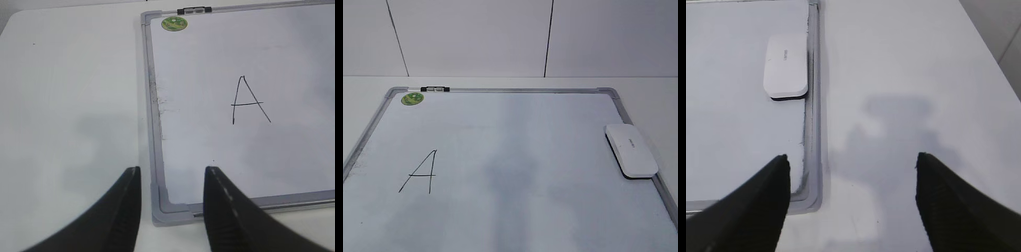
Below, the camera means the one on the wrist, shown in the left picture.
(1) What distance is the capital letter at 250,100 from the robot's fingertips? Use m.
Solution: Approximately 0.310 m.
